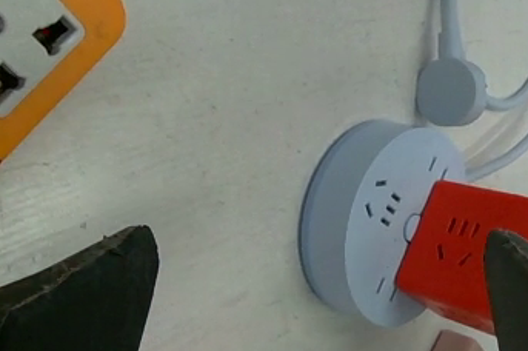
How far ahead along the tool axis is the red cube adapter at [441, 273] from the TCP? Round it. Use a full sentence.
The approach-axis offset between the TCP and the red cube adapter at [441, 273] is 6 cm.
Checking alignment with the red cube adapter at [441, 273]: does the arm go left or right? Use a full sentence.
To line up with the red cube adapter at [441, 273], the gripper must shift right.
